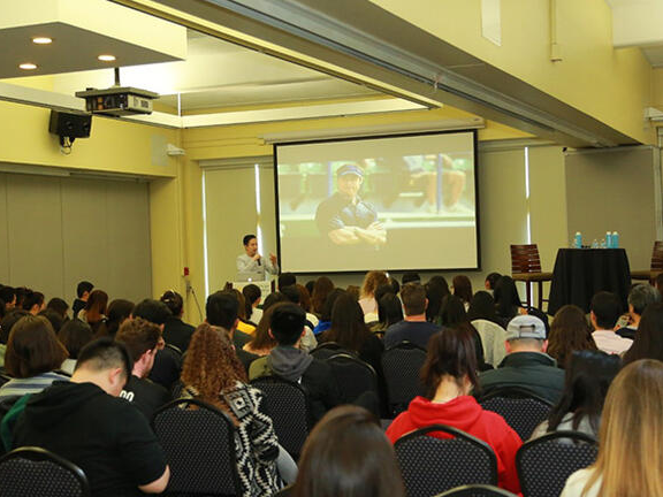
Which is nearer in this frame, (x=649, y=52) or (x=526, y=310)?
(x=526, y=310)

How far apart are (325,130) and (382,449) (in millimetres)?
12395

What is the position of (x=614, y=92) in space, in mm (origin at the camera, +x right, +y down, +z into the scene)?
(3085, -1703, 10061)

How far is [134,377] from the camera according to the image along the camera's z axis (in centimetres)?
406

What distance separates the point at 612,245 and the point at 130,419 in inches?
353

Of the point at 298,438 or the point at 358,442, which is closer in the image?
the point at 358,442

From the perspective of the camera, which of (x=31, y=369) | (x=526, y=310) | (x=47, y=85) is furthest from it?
(x=47, y=85)

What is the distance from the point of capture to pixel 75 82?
33.9 feet

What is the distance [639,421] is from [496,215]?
37.3 feet

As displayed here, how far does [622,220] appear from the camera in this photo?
39.4 ft

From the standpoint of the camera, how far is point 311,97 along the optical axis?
1376 cm

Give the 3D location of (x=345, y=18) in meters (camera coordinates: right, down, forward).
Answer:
(0.08, -1.31, 5.28)

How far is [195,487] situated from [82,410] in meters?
1.09

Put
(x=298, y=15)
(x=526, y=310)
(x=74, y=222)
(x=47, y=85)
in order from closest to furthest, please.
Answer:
(x=298, y=15)
(x=526, y=310)
(x=47, y=85)
(x=74, y=222)

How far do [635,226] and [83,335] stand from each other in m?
8.95

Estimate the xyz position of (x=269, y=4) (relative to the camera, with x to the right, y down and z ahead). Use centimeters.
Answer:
(-32, -126, 479)

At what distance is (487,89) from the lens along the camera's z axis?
25.5ft

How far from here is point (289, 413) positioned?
14.1 ft

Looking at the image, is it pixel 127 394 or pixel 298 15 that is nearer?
pixel 127 394

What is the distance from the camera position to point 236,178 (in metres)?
14.8

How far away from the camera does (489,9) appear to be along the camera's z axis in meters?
6.65

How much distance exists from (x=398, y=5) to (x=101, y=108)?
427 cm

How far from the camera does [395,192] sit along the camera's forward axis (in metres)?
13.5
